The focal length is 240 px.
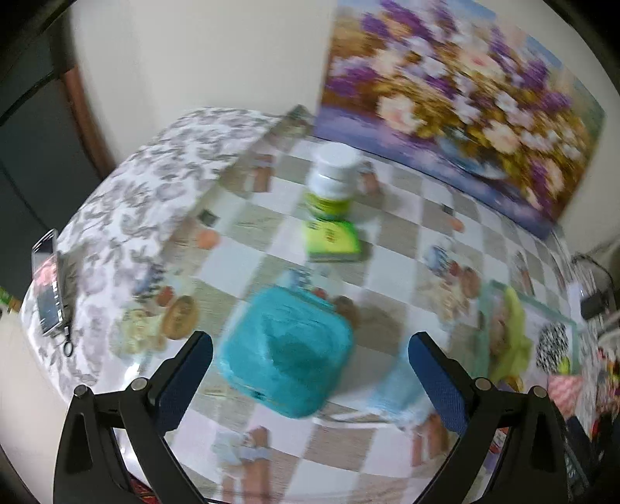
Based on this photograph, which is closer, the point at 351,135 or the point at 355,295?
the point at 355,295

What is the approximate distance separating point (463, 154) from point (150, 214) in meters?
0.553

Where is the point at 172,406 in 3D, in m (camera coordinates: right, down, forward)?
(-0.049, 0.051, 0.065)

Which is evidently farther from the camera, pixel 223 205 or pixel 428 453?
pixel 223 205

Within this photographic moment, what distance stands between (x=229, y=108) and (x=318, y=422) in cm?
67.3

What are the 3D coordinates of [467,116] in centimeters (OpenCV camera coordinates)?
(27.9, -26.4, 28.8)

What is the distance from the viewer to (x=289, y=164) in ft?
1.227

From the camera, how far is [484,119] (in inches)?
10.80

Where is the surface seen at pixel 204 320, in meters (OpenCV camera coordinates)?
(-0.112, 0.057, 0.235)

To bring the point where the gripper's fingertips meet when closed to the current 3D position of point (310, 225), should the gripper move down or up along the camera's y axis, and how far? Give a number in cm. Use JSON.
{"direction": "up", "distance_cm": 8.3}

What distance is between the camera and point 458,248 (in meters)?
0.312

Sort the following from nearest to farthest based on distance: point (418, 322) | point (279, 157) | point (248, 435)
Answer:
point (248, 435), point (418, 322), point (279, 157)

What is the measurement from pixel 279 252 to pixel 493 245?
0.356 metres

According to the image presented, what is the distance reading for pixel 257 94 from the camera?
0.461 meters

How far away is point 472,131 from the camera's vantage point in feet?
0.989

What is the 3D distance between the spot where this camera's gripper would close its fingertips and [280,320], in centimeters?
3.3

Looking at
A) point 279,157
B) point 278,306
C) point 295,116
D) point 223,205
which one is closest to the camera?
point 278,306

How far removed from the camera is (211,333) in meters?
0.229

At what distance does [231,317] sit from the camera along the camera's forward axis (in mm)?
242

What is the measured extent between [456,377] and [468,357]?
0.227m

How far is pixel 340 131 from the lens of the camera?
15.83 inches

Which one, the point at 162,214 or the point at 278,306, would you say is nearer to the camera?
the point at 278,306

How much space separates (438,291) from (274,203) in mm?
252

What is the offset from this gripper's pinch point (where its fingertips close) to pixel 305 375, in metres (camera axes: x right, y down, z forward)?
(-0.002, 0.035, 0.011)

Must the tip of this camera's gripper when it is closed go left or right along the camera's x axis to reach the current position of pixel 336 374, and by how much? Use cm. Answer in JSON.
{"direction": "right", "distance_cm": 1.9}

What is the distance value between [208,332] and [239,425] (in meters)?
0.103

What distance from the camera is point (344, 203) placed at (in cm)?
27.0
